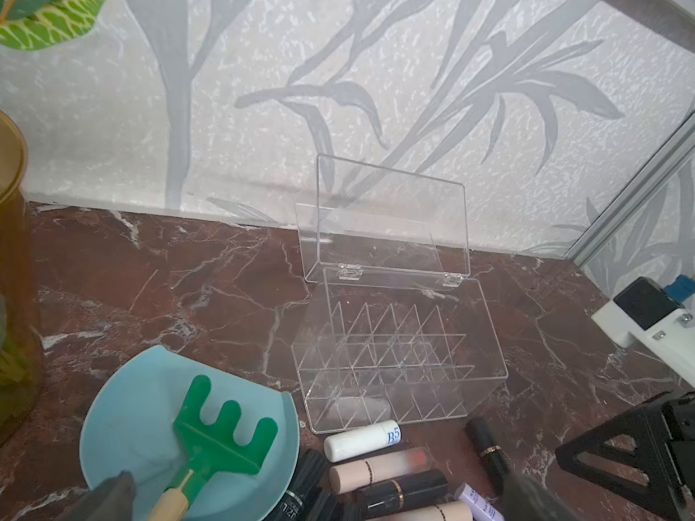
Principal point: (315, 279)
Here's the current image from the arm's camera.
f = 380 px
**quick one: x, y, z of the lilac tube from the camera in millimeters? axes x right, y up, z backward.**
(143, -181, -306)

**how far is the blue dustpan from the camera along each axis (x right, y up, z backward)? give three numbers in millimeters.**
(-132, -104, -266)

